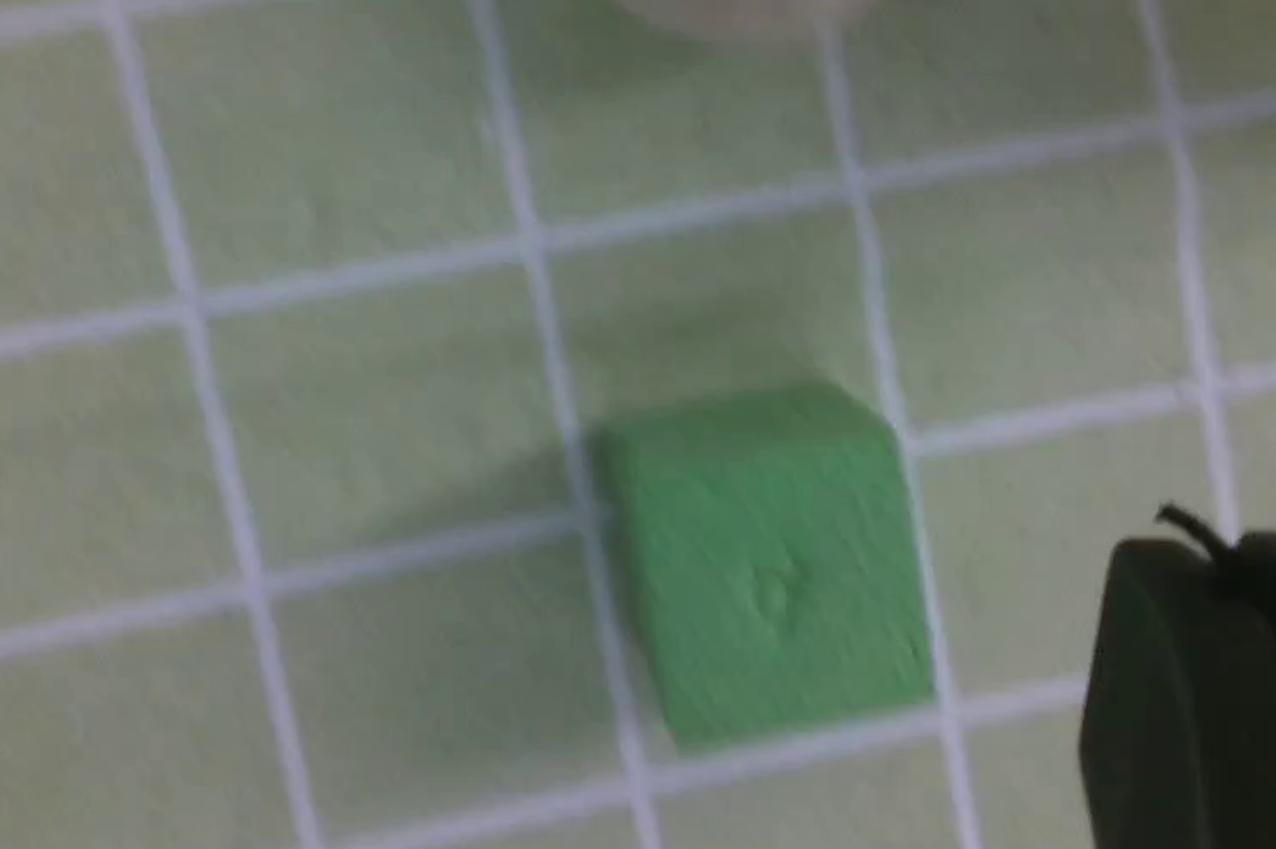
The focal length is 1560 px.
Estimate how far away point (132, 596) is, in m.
0.218
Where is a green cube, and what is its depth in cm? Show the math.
Pixel: (757, 478)
Edge pixels: (738, 398), (806, 727)
Size in pixels = √((806 - 738)² + (727 - 398)²) = 336 px
Actual size ≈ 4.5 cm
Distance from the camera = focal length · actual size / size in pixels = 1560 · 4.5 / 336 = 20.9 cm
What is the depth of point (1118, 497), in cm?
23.4
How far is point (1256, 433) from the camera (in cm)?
23.5
